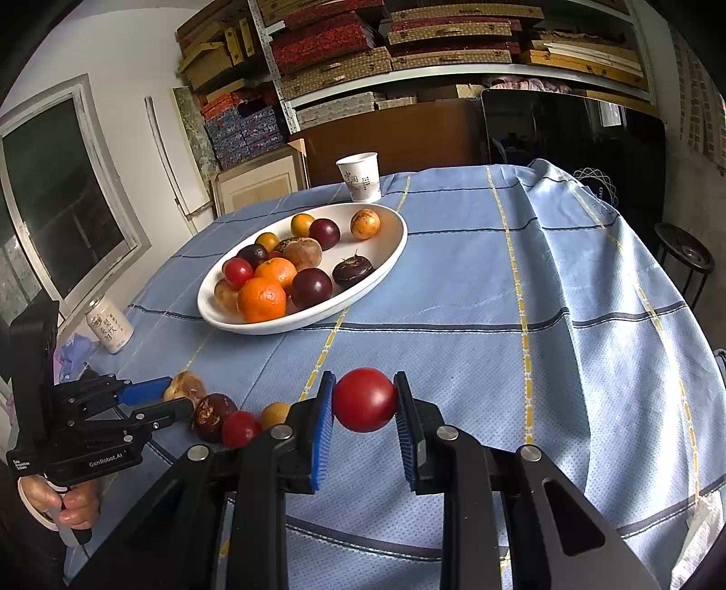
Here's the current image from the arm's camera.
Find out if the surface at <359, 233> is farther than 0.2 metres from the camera Yep.
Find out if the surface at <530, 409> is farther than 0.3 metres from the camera Nope.
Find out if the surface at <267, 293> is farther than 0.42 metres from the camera Nope.
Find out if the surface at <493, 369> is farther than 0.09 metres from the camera Yep.
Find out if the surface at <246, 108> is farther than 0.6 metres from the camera Yep.
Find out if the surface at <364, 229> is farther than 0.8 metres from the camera Nope.
